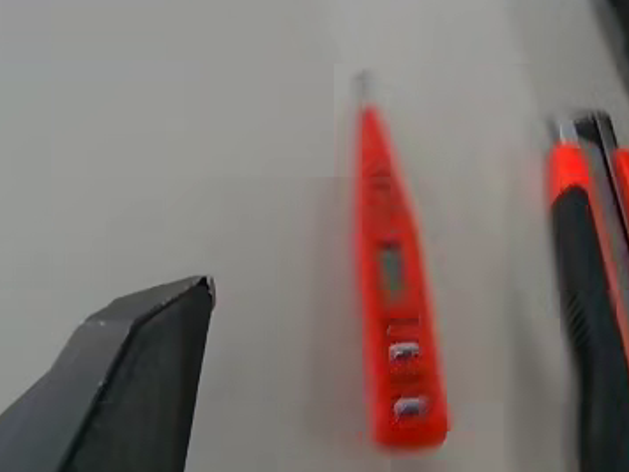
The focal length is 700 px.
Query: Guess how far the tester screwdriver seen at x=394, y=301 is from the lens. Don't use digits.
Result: six inches
